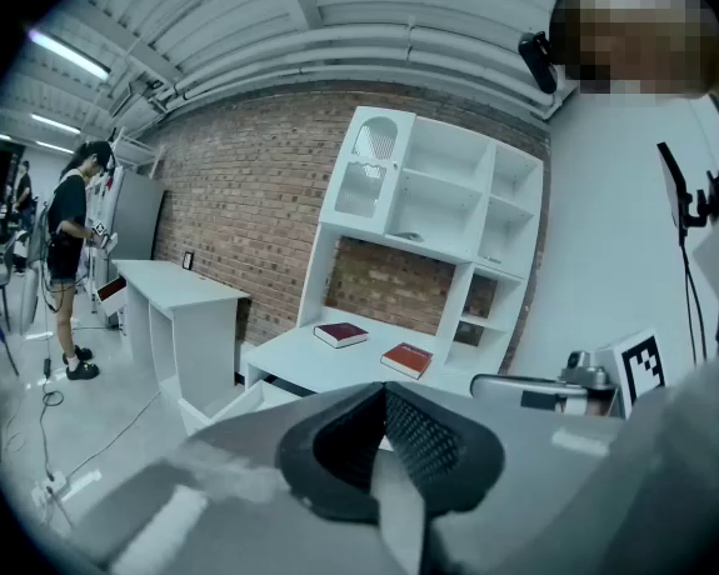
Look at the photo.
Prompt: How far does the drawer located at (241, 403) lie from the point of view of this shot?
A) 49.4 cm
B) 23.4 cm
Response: A

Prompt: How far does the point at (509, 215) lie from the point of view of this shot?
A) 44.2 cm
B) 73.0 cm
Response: B

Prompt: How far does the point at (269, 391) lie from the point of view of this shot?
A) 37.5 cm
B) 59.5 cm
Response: B

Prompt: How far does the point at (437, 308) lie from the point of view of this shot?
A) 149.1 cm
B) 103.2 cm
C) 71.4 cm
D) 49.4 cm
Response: B

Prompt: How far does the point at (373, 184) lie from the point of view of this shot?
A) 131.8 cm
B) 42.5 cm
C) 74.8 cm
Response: C

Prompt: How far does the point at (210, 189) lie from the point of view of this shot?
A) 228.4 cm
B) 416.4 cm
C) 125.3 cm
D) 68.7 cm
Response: C

